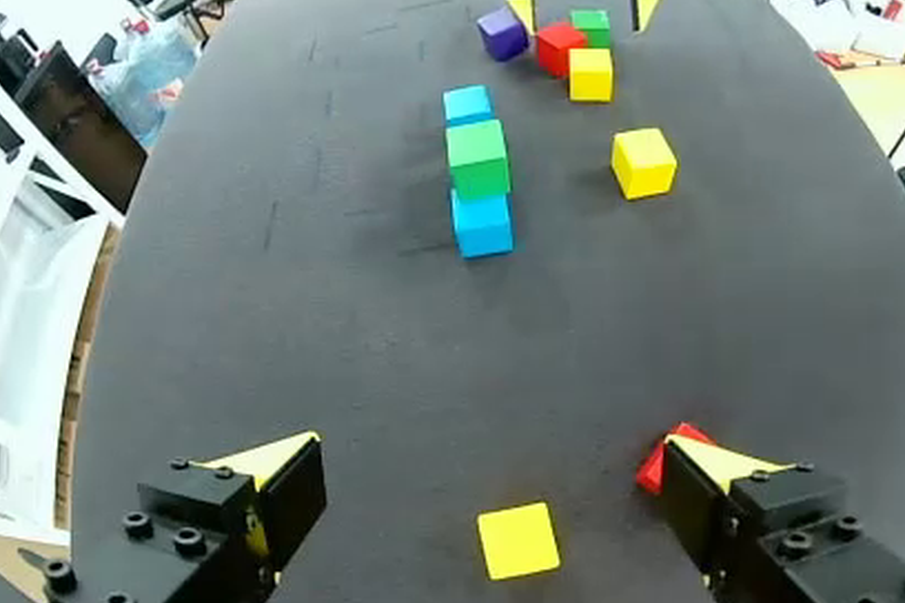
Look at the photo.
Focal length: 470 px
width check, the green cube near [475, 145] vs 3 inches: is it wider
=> No.
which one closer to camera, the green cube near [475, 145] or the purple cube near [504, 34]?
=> the green cube
